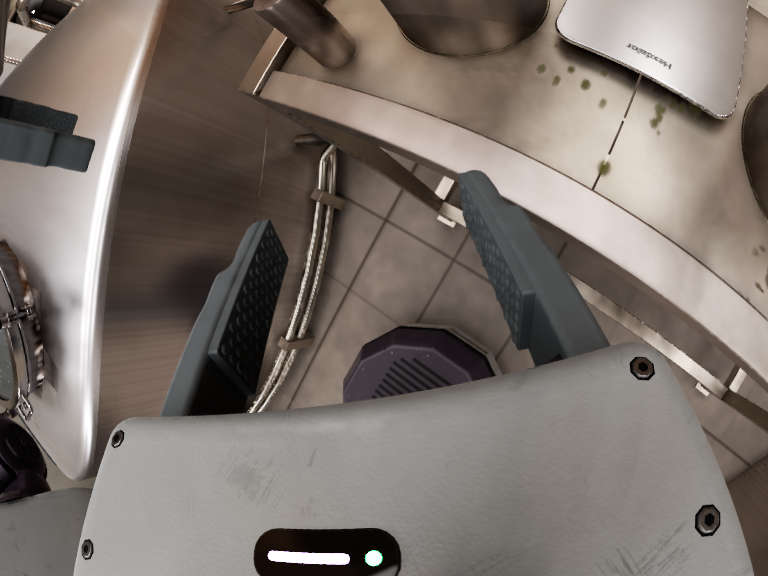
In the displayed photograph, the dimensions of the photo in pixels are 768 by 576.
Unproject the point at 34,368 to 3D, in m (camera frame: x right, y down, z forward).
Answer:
(-0.980, 0.226, 0.608)

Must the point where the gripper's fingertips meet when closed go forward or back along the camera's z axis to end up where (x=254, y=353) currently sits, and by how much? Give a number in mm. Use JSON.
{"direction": "back", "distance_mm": 40}

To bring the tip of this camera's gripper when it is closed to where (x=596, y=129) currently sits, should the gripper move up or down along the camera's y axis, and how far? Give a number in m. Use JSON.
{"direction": "up", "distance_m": 0.092}

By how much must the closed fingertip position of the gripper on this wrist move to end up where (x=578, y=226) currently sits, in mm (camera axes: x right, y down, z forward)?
(145, -12, 77)

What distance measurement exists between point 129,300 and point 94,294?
9.8 cm

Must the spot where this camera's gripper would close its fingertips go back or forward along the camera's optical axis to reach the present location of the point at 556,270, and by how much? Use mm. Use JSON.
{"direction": "back", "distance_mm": 66}

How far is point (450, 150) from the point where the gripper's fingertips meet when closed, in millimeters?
153

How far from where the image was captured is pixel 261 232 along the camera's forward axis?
0.421ft

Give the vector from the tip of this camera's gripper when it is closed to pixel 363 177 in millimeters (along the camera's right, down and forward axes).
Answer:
(-74, -404, 1188)

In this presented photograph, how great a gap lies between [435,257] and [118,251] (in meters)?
0.971

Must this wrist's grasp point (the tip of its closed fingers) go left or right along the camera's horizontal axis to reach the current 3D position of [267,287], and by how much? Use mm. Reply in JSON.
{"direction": "left", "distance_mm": 35}

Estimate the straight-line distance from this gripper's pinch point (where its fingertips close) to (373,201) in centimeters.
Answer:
120.6

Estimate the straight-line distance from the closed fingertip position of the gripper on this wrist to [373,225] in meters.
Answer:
1.185

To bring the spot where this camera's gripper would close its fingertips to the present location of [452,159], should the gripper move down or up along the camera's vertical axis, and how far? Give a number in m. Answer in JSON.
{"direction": "up", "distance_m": 0.070}

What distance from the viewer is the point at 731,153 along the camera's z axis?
16.5 cm

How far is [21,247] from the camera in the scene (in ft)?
1.930

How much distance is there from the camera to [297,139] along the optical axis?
44.63 inches

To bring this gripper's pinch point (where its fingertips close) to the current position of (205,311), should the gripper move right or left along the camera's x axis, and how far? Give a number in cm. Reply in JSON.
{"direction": "left", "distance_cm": 4.8}

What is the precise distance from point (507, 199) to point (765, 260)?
0.230 metres

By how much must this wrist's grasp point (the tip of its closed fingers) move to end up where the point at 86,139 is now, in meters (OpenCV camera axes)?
(-0.187, -0.065, 0.012)
